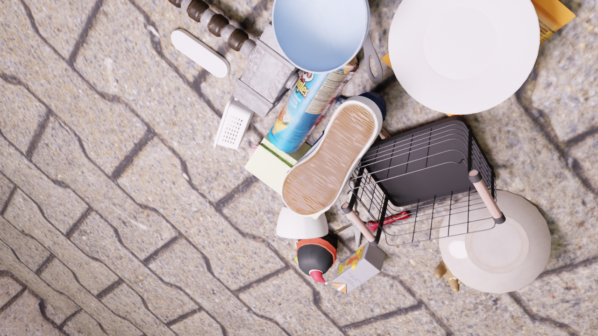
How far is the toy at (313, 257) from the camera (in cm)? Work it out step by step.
Opposite edges: (323, 236), (323, 283)
Actual span: about 10.9 cm
Span in the image = 283 - 236 = 47 px
Focal length: about 430 px
Depth = focal length * actual span / span in the image = 430 * 10.9 / 47 = 99.7 cm
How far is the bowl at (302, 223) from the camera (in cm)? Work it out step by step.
Opposite edges: (276, 222), (328, 230)
Actual span: about 11.6 cm
Span in the image = sqrt((328 - 276)^2 + (230 - 222)^2) = 53 px
Depth = focal length * actual span / span in the image = 430 * 11.6 / 53 = 94.1 cm
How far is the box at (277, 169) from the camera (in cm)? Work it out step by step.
Opposite edges: (305, 141), (275, 191)
Actual span: about 11.7 cm
Span in the image = sqrt((305 - 275)^2 + (191 - 141)^2) = 58 px
Depth = focal length * actual span / span in the image = 430 * 11.7 / 58 = 86.7 cm
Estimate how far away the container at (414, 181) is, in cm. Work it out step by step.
Opposite edges: (350, 183), (496, 183)
Actual span: about 25.4 cm
Span in the image = 496 - 350 = 146 px
Depth = focal length * actual span / span in the image = 430 * 25.4 / 146 = 74.8 cm
